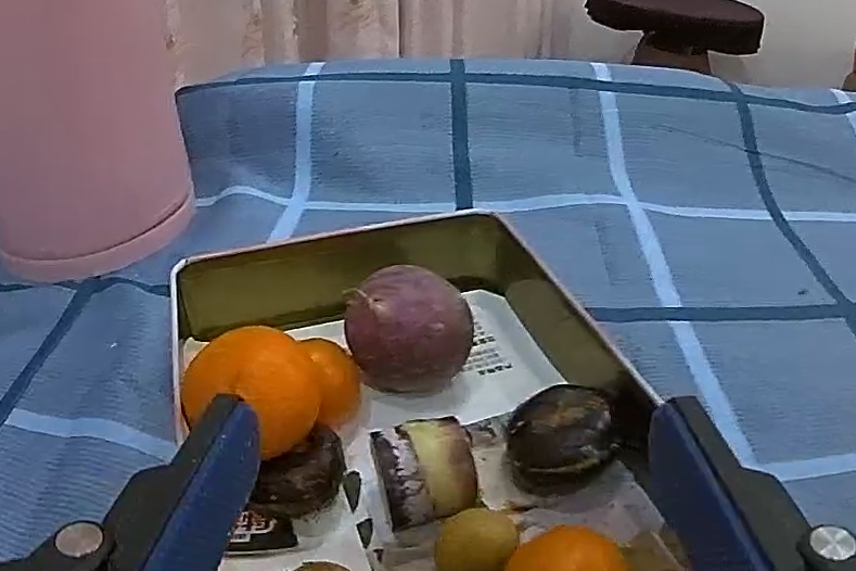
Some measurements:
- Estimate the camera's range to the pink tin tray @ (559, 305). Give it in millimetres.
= 262
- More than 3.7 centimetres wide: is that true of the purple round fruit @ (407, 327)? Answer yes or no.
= yes
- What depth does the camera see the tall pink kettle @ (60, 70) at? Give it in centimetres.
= 29.0
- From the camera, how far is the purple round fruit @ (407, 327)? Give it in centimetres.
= 24.4
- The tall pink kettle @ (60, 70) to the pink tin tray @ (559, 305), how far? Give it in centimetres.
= 26.6
